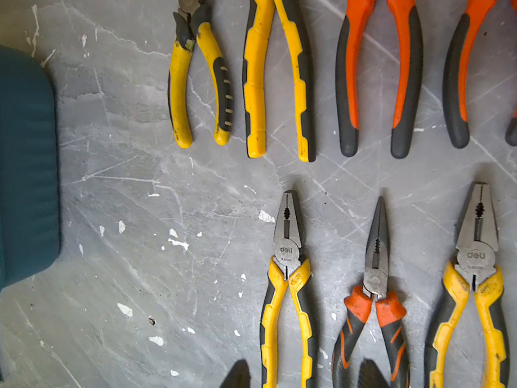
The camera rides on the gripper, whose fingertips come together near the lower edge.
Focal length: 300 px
Operator: For alignment with the yellow-handled pliers at x=194, y=12, what lateral step should the arm take?
Robot: Best guess: 81mm left.
Operator: The yellow-handled pliers at x=194, y=12: still ahead of the fingertips after they advance 300mm in the direction they face?
Robot: nope
